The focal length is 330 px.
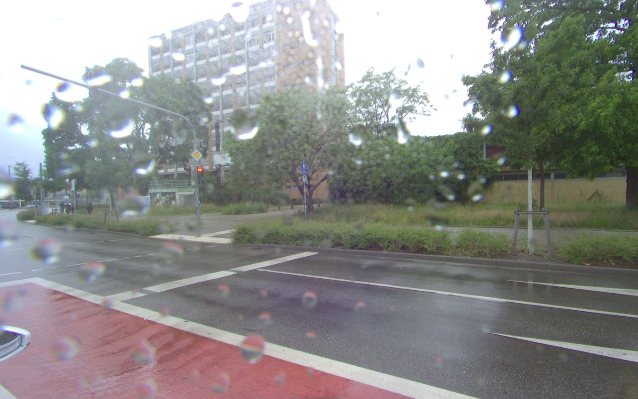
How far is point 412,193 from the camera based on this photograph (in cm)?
2201

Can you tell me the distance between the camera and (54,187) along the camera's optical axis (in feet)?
90.9

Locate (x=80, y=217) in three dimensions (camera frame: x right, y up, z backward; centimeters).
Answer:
(-1656, -78, -2260)

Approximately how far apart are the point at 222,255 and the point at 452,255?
6.53 meters

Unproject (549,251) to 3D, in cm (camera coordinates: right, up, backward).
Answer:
(609, -117, -863)

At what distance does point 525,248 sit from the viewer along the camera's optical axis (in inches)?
338

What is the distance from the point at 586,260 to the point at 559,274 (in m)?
0.91

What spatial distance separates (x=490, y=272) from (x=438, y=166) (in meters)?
14.6

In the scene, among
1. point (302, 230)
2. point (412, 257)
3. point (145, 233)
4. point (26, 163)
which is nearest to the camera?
point (412, 257)

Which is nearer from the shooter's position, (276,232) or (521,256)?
(521,256)

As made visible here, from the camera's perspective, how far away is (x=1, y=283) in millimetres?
6457

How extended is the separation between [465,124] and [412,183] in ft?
59.1

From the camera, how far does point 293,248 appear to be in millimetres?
10881

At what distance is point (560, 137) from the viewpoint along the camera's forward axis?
12726 millimetres

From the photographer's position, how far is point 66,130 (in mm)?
42333

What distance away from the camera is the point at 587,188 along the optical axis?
75.5ft

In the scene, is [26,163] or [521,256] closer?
[521,256]

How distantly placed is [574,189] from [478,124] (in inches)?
825

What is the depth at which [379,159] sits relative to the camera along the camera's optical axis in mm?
19874

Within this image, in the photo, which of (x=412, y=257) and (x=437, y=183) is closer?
(x=412, y=257)

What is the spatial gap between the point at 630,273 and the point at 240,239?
11136 mm

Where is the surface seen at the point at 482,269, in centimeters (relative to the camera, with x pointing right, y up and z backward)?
(385, -144, -769)

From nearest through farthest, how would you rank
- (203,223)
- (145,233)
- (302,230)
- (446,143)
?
(302,230) < (145,233) < (203,223) < (446,143)
